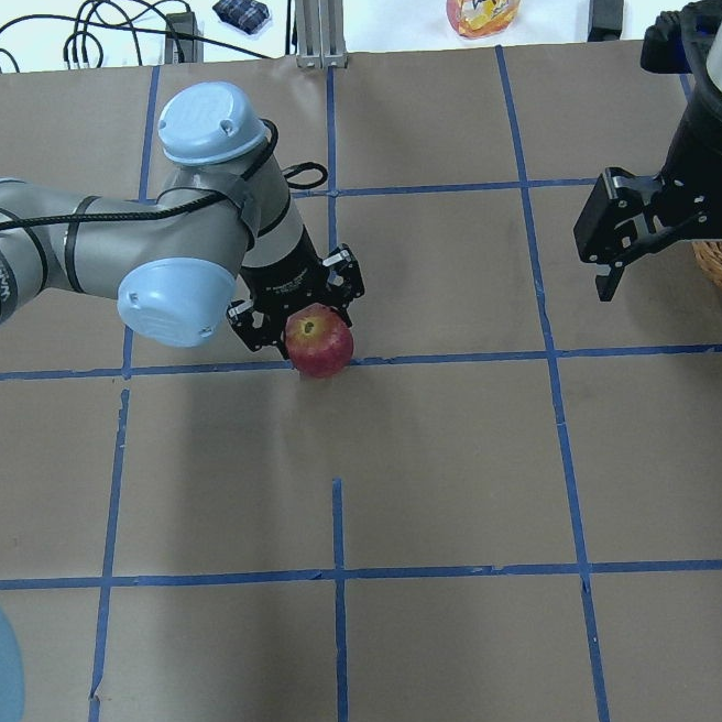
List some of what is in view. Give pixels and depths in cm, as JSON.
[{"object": "dark checkered pouch", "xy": [247, 14], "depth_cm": 121.0}, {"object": "aluminium frame post", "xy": [319, 3], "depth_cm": 97.4}, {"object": "orange juice bottle", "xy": [476, 8], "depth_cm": 114.7}, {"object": "black cable bundle", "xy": [179, 26], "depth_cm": 118.8}]
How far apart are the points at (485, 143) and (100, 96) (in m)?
0.536
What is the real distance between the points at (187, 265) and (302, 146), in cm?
53.7
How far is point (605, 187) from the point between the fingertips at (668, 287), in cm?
11.6
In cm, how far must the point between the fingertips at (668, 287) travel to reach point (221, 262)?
31.9
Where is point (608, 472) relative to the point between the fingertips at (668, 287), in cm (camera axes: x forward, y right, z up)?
26.8, 5.8, -16.6
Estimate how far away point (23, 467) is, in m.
0.857
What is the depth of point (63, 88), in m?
1.088
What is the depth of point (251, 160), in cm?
58.3
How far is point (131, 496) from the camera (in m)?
0.833
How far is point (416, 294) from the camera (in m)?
0.913
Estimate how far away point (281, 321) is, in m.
0.774
